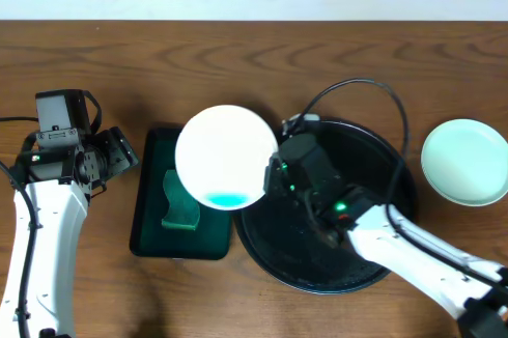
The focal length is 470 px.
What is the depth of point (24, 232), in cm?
47.4
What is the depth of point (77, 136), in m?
0.582
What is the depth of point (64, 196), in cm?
50.1
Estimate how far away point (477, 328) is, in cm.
42.2
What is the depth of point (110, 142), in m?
0.708
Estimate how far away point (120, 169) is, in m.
0.714
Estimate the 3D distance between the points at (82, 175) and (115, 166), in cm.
17.2
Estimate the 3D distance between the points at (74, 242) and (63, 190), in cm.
5.7
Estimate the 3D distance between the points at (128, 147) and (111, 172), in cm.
4.7
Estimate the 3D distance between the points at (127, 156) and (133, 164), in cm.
1.6
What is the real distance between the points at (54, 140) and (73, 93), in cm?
6.6
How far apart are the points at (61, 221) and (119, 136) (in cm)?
27.4
